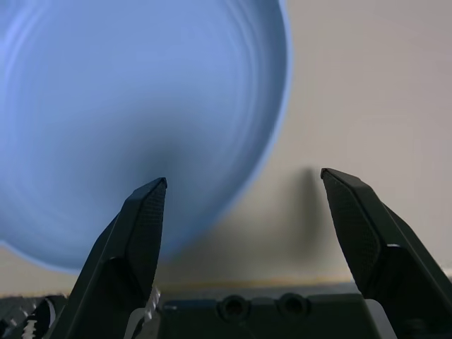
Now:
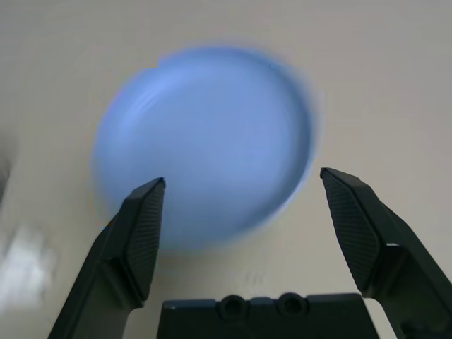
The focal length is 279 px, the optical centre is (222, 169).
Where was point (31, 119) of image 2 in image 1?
out of view
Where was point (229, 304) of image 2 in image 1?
on the gripper
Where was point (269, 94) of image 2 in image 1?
out of view
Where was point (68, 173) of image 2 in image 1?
out of view
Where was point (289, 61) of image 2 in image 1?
out of view
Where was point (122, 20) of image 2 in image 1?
out of view
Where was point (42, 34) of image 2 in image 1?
out of view
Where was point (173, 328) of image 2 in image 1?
on the gripper
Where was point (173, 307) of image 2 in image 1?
on the gripper
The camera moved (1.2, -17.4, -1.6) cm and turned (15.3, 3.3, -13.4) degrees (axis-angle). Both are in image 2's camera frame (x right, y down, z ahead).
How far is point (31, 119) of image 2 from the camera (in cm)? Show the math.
In image 1: out of view, so can't triangulate
Depth: about 29.1 cm
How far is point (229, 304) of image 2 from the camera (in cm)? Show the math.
In image 1: it moves with the camera, so can't triangulate
Depth: about 6.5 cm
